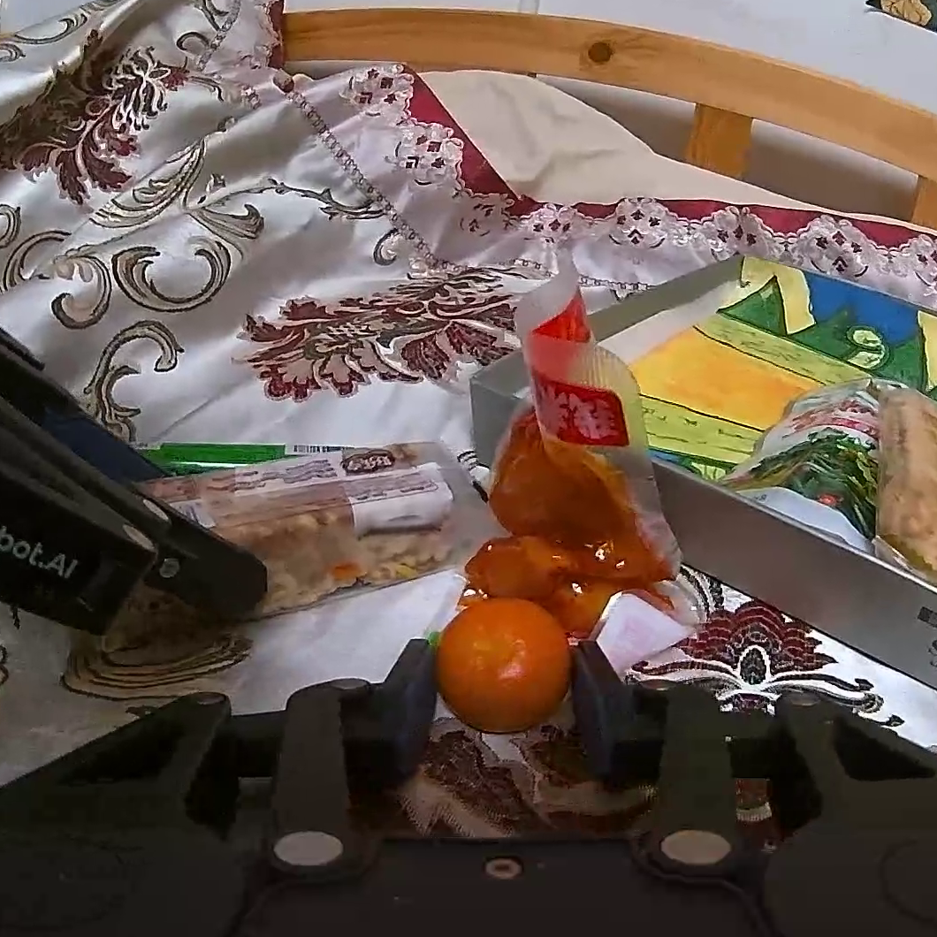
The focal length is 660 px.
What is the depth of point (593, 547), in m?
0.179
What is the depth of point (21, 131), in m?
0.295
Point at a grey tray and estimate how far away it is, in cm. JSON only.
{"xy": [804, 570], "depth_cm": 17.7}
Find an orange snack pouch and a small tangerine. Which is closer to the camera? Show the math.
Orange snack pouch: pixel (567, 491), depth ≈ 17.0 cm
Small tangerine: pixel (503, 664), depth ≈ 13.4 cm
Depths: 13.4 < 17.0
Closer to the camera: small tangerine
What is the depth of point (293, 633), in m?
0.171
